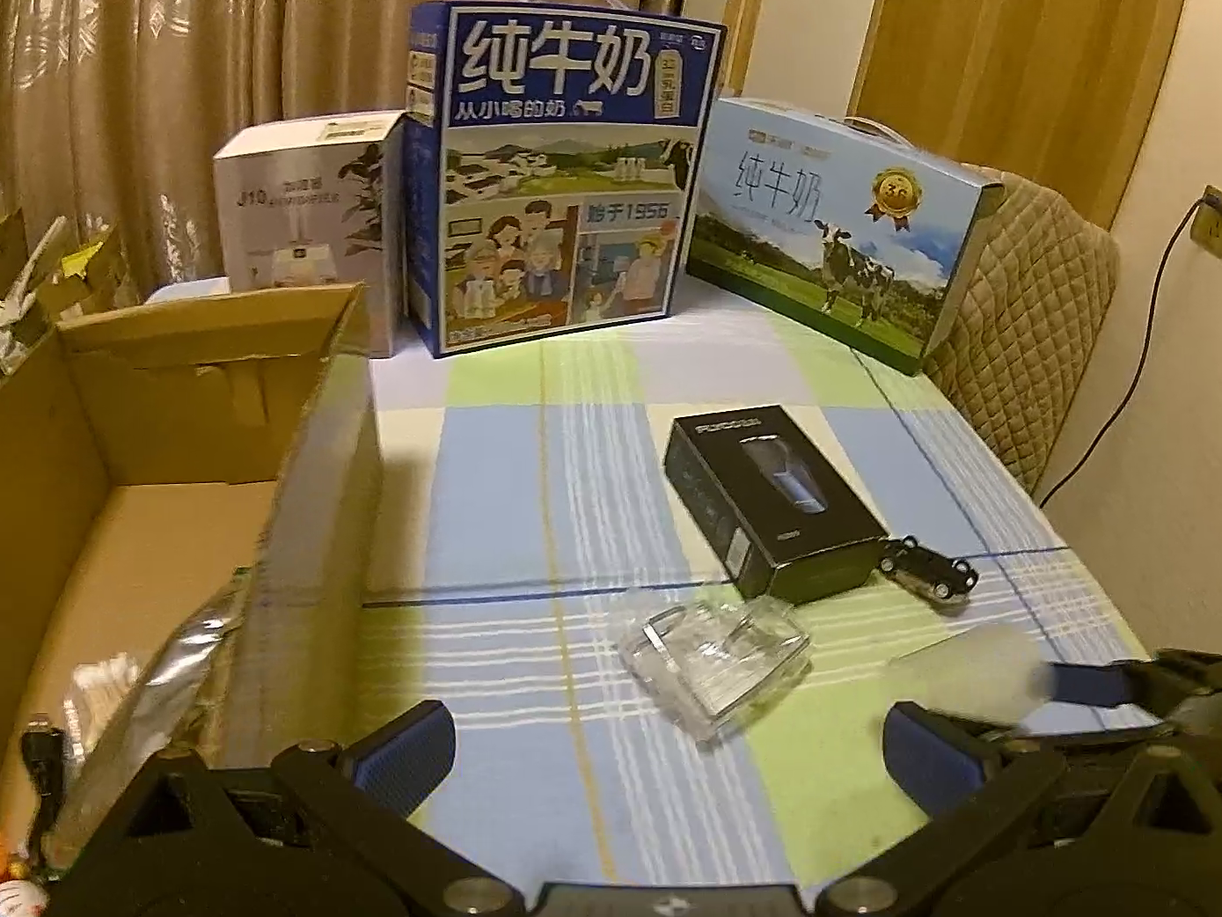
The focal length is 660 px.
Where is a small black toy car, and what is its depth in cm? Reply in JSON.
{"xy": [931, 570], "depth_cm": 37.3}
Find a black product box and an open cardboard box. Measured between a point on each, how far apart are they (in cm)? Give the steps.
Black product box: pixel (771, 506), depth ≈ 35.0 cm
Open cardboard box: pixel (161, 482), depth ≈ 33.2 cm
Offset across the image ≈ 38.7 cm
Depth offset = 35.0 - 33.2 = 1.8 cm
Total distance = sqrt(offset across the image^2 + depth offset^2) = sqrt(38.7^2 + 1.8^2) = 38.7 cm
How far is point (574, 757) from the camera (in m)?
0.28
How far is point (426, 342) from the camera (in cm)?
48.7
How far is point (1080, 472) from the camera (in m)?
0.91
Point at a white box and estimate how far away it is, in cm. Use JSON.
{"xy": [309, 220], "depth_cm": 37.2}
